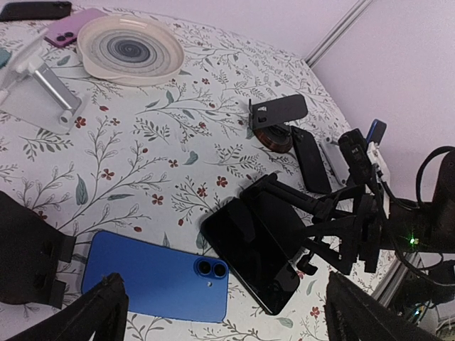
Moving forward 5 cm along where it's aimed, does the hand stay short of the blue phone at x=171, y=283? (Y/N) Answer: Y
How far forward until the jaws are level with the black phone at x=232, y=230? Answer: 15.8 cm ahead.
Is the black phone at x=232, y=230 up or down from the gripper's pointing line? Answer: It's down.
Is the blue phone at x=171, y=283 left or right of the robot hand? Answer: Should be left.
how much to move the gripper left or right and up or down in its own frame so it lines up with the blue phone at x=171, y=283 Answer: Move 5.3 cm to the left and 10.8 cm down.
